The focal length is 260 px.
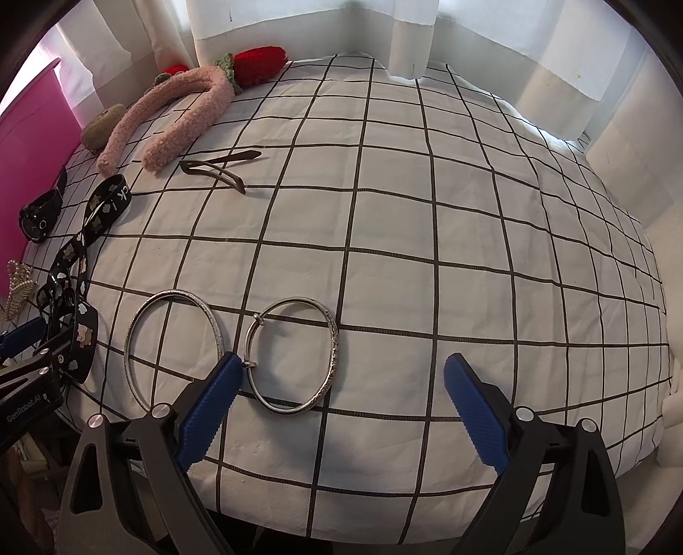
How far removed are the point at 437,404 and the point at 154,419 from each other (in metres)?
0.115

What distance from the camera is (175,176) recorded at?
0.158 metres

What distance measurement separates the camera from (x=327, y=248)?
13.5cm

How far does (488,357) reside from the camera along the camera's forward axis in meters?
0.115

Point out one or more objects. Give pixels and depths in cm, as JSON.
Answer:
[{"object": "checked cloth", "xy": [427, 256], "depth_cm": 13.3}]

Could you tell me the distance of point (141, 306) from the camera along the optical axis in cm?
12.2

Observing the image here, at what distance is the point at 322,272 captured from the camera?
0.430ft

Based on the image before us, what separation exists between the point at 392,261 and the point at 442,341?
4.7 centimetres

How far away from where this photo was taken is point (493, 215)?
0.142m

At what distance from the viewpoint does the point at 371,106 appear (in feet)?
0.589

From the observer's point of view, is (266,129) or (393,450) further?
(266,129)

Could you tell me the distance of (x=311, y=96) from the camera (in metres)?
0.187

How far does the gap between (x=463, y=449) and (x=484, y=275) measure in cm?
9.2

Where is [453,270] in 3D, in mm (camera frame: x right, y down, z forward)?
(59, -11, 131)

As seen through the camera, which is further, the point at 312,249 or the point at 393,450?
the point at 312,249

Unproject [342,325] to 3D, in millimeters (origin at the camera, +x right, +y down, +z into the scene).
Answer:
(0, 16, 123)

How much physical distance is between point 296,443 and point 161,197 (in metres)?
0.184

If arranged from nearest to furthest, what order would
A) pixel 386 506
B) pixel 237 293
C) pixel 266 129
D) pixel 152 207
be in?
pixel 386 506, pixel 237 293, pixel 152 207, pixel 266 129
